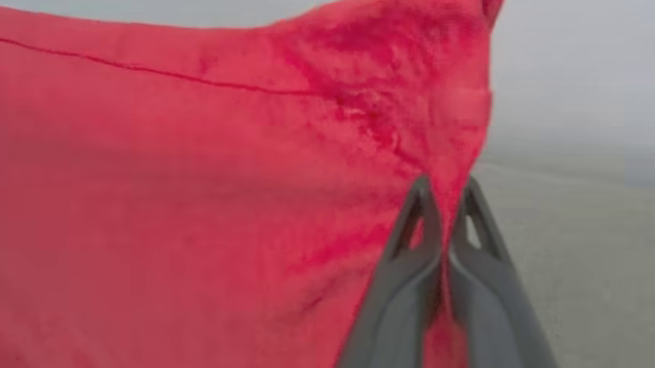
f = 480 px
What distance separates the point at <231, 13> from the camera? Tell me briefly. I'd estimate 568 millimetres.
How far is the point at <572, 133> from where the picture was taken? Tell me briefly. It's about 537 millimetres away.
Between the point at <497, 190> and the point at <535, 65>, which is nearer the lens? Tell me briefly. Looks like the point at <497, 190>.
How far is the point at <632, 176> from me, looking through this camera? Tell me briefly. Maybe 553 millimetres.
